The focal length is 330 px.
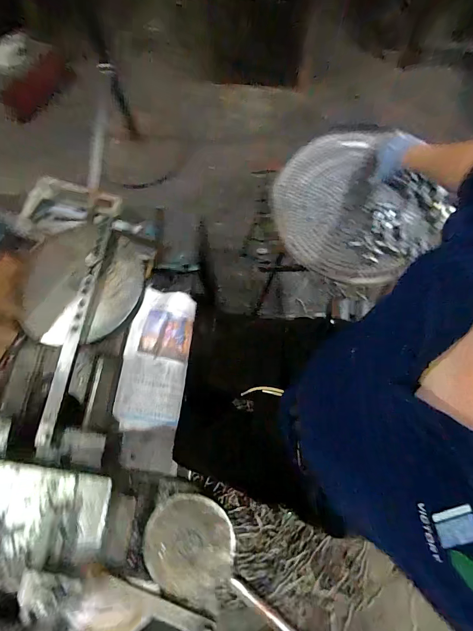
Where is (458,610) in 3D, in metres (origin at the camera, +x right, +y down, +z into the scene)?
(0.167, 0.221, 0.251)

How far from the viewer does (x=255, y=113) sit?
1.70 m

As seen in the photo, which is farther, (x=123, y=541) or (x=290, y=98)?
(x=290, y=98)

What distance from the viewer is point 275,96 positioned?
5.414ft

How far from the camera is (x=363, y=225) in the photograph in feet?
2.40

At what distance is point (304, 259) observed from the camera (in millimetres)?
721

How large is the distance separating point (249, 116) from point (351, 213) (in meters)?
1.21

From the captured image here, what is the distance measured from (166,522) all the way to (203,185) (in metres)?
1.71

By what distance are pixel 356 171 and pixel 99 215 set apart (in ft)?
1.88

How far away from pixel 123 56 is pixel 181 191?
0.60 metres

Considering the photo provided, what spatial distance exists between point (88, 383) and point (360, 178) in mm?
705

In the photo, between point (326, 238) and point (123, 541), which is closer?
point (123, 541)

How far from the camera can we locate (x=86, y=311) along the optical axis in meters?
0.47

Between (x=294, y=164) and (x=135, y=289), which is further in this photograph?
(x=294, y=164)

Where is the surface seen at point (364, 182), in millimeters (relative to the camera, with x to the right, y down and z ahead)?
(290, -301, 754)

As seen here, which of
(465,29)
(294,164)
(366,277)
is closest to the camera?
(366,277)

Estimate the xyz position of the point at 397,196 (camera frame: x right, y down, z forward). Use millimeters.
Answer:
(361, -267, 746)

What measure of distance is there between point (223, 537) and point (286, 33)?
162.9cm

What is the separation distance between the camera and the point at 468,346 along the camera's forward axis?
20.6 cm

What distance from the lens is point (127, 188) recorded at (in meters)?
1.59

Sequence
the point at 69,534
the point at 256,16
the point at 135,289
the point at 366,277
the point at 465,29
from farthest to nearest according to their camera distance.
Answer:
1. the point at 465,29
2. the point at 256,16
3. the point at 366,277
4. the point at 135,289
5. the point at 69,534

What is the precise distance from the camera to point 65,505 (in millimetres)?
359

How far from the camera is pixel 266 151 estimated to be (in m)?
1.75
